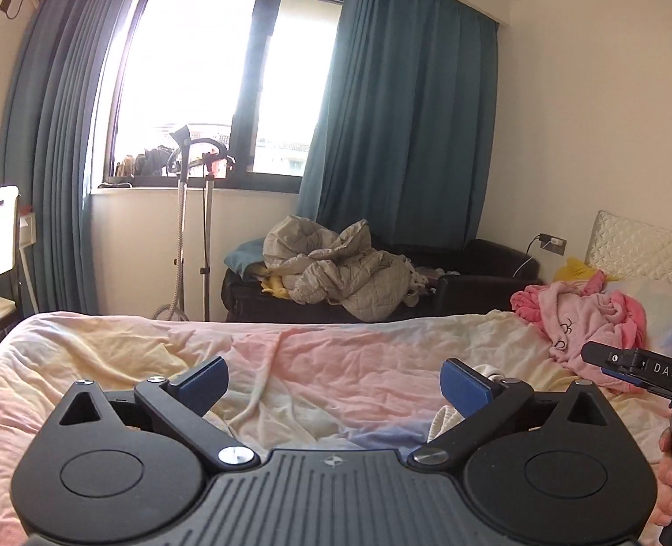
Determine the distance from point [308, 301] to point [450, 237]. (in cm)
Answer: 126.2cm.
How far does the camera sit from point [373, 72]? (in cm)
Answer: 164.4cm.
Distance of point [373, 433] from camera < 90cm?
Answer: Yes.
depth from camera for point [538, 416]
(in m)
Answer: 0.080m.
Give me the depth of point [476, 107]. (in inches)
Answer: 74.4in.
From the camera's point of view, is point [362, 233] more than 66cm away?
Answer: Yes.
